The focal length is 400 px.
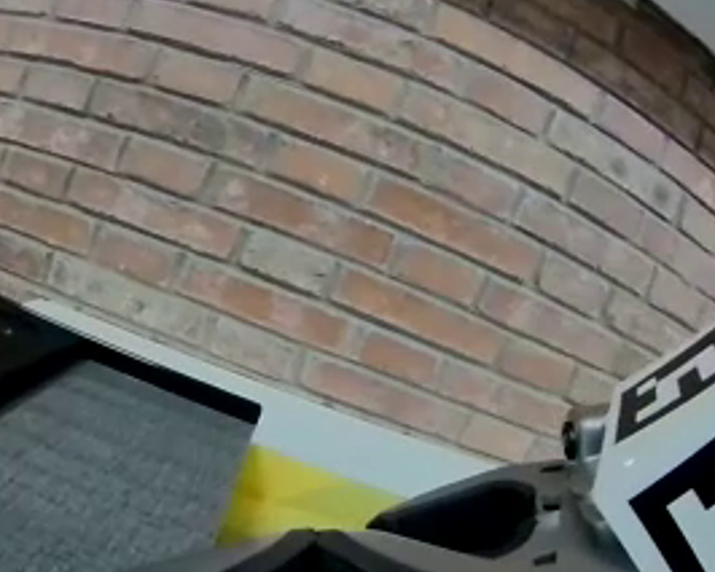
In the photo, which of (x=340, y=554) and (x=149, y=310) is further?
(x=149, y=310)

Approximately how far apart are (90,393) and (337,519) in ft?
0.685

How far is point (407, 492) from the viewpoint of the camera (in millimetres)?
386

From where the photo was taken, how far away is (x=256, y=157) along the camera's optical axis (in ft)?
1.545

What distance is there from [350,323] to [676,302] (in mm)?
495

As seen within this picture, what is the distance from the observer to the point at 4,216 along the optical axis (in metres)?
0.445

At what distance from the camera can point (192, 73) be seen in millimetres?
450

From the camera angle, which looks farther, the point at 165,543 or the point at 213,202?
the point at 213,202

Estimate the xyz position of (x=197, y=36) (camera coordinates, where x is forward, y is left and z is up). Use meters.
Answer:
(0.445, 0.188, 0.315)

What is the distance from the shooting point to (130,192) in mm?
461

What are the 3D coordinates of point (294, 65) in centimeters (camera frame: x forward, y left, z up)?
(46.1, 7.1, 26.7)

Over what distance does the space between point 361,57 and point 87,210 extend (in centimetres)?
39.3

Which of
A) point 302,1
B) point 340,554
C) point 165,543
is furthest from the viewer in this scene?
point 302,1

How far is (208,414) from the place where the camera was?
26.4cm

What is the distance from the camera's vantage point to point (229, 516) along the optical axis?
246mm

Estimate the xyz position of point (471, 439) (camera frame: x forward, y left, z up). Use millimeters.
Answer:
(542, -165, -213)

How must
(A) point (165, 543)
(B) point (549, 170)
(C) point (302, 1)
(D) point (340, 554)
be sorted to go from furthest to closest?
(B) point (549, 170) > (C) point (302, 1) > (A) point (165, 543) > (D) point (340, 554)

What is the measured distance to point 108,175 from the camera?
1.495 feet

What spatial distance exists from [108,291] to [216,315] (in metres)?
0.151

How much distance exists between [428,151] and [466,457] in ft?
1.356

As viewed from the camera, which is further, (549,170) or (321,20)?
(549,170)

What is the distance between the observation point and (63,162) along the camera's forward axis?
447 millimetres

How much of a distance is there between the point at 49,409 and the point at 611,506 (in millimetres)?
268
